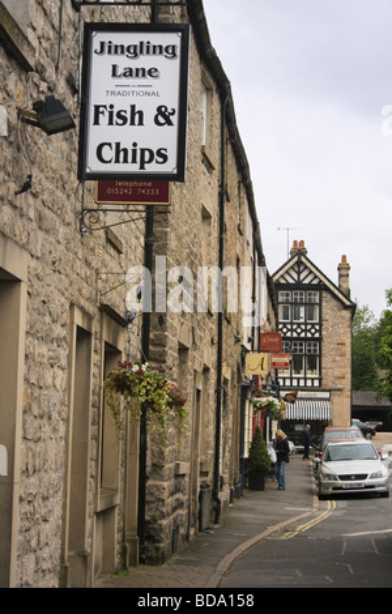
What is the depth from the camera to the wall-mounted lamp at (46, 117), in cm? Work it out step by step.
Edges: (21, 121), (63, 103)
Real size across the view ≈ 31.3 cm
Apparent size = √((63 - 21)² + (121 - 103)²) = 46 px
Focal length ≈ 1010 px
Depth = focal length × real size / apparent size = 1010 × 31.3 / 46 = 687.2 cm
